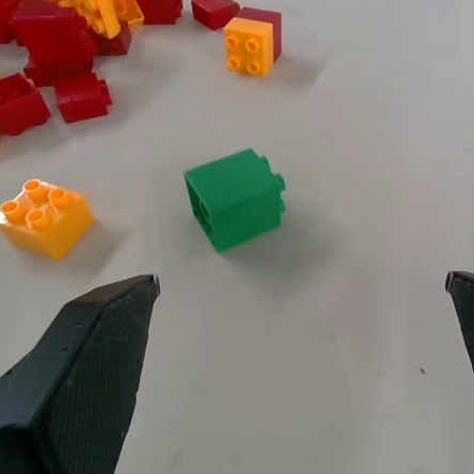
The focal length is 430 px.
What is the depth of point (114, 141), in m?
0.262
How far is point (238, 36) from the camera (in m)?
0.291
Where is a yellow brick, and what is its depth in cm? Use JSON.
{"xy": [249, 38], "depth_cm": 28.9}
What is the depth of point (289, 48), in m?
0.334
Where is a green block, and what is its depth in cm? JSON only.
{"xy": [234, 190], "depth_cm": 19.6}
